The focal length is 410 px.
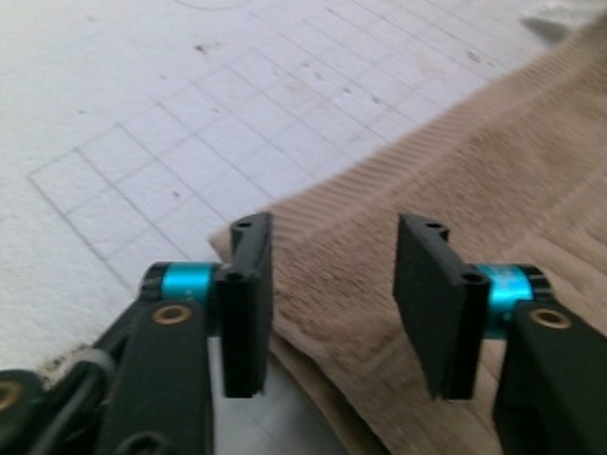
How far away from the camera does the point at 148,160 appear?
0.159 meters

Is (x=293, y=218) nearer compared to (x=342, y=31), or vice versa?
(x=293, y=218)

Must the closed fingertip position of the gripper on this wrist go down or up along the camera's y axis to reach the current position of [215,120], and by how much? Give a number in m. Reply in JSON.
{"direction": "up", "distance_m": 0.053}

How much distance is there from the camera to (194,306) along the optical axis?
71 mm

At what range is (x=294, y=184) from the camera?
162mm

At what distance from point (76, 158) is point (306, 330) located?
0.366 ft

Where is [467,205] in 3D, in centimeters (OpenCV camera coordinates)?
(6.2, -0.8, 15.8)

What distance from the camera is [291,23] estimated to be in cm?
22.1

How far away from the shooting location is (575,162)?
0.584 feet

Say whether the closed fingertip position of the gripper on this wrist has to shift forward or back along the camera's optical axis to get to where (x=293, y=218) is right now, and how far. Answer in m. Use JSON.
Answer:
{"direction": "forward", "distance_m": 0.031}

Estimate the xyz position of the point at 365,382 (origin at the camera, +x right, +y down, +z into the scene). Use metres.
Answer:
(0.015, 0.038, 0.100)

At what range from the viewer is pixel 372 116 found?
190 mm

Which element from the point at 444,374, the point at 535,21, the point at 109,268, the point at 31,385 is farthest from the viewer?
the point at 535,21

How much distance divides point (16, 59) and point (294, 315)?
0.171 meters

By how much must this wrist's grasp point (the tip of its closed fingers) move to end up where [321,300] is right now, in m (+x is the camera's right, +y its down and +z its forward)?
(-0.002, 0.014, 0.006)

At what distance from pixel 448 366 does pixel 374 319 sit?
42 mm

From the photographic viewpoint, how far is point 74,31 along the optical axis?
0.635 ft

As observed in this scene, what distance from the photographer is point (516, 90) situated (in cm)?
20.1

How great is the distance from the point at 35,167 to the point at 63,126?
2.2cm

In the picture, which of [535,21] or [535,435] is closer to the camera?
[535,435]

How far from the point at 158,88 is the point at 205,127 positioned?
0.032 m

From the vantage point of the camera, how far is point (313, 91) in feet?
0.635

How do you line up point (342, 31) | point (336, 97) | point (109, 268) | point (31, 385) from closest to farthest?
point (31, 385), point (109, 268), point (336, 97), point (342, 31)

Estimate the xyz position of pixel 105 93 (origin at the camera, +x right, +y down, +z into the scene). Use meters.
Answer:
(-0.085, -0.057, 0.175)

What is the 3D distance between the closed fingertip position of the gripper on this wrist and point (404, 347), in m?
0.032

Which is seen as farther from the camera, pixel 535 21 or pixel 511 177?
pixel 535 21

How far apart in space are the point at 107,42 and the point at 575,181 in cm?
21.8
